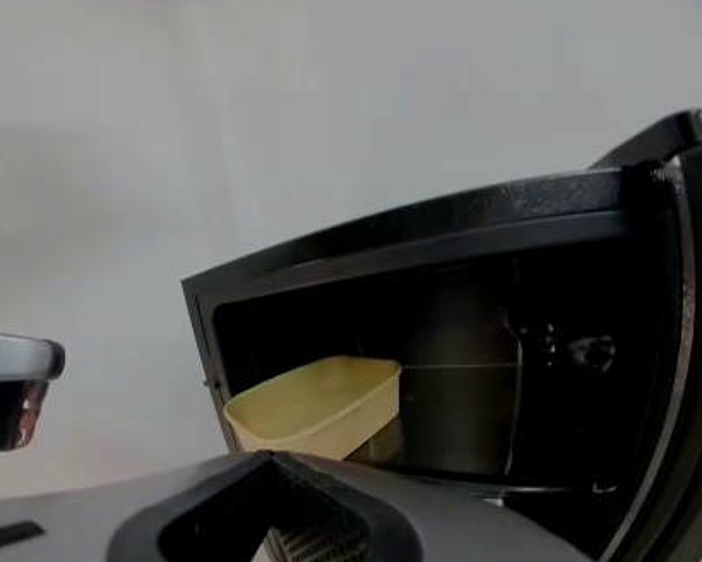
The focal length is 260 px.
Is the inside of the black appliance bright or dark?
Dark
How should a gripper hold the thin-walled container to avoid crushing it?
Grip its rim gently
Depth check: is the point at <91, 149> in front of the point at <60, 420> from the camera's point of view? Answer yes or no.
no
How far away from the viewer does the point at <297, 112> sit? (Unit: cm) Leave out the unit.
55.0
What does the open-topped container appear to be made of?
Thin plastic or coated paper
Can you tell if the open black box-shaped fridge near <415, 249> is more than 7 centimeters away from the camera? Answer yes or no.
yes
